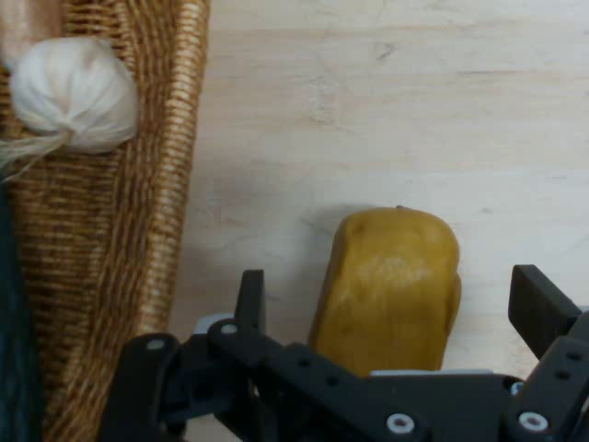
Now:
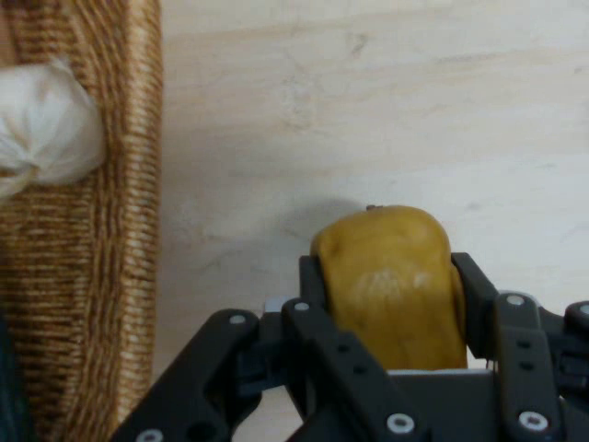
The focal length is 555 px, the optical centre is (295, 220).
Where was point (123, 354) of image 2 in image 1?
[144, 308]
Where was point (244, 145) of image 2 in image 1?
[268, 136]
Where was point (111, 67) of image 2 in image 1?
[150, 52]
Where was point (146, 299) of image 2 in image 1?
[171, 256]
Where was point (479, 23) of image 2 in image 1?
[501, 42]
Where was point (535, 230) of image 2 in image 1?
[543, 240]
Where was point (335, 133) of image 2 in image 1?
[356, 132]
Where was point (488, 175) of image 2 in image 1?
[500, 184]
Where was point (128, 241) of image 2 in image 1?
[159, 198]
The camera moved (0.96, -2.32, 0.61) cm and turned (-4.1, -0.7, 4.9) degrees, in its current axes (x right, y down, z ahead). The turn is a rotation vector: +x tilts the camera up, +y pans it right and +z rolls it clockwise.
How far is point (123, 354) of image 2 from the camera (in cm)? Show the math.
Same point in image 1: (144, 308)
Lens distortion: small
Without the rotation = (144, 308) rotated by (4.1, 0.7, -4.9) degrees = (159, 280)
Disparity in y = 280 − 354 = -74 px
Pixels from centre = 280 − 220 = 60 px
Depth = (focal length × move down − pixels from centre × move ahead) / disparity = (555 × (-2.32) − 60 × 0.61) / (-74) = (-1287.6 − 36.6) / (-74) = -1324.2 / (-74) = 17.9 cm
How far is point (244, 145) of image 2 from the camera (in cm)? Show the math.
Same point in image 1: (268, 136)
Lens distortion: small
Without the rotation = (268, 136) rotated by (4.1, 0.7, -4.9) degrees = (266, 97)
Disparity in y = 97 − 145 = -48 px
Pixels from centre = 97 − 220 = -123 px
Depth = (focal length × move down − pixels from centre × move ahead) / disparity = (555 × (-2.32) − (-123) × 0.61) / (-48) = (-1287.6 − (-75.03)) / (-48) = -1212.57 / (-48) = 25.3 cm
